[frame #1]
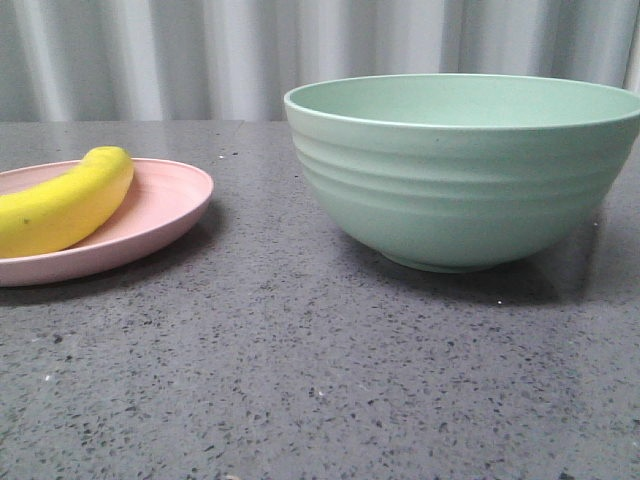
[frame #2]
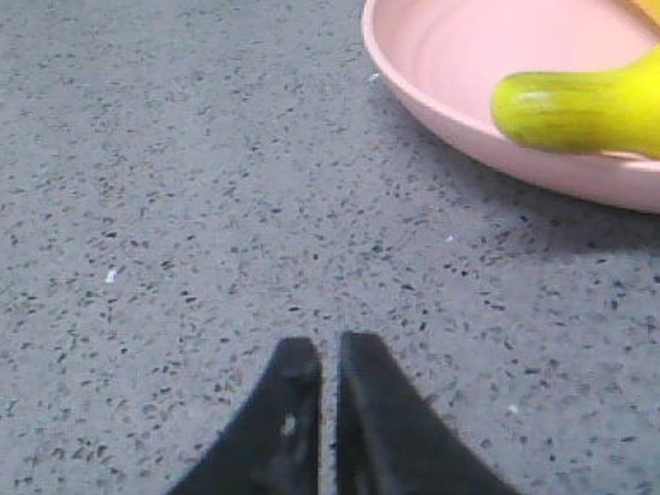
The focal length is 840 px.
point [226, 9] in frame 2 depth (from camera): 14.4 inches
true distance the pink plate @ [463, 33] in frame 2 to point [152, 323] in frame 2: 6.3 inches
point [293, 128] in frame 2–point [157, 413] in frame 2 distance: 4.7 inches
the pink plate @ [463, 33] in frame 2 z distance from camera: 11.7 inches
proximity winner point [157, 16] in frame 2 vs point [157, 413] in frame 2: point [157, 413] in frame 2
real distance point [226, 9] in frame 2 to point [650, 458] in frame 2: 10.6 inches
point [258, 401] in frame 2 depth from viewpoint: 3.7 inches
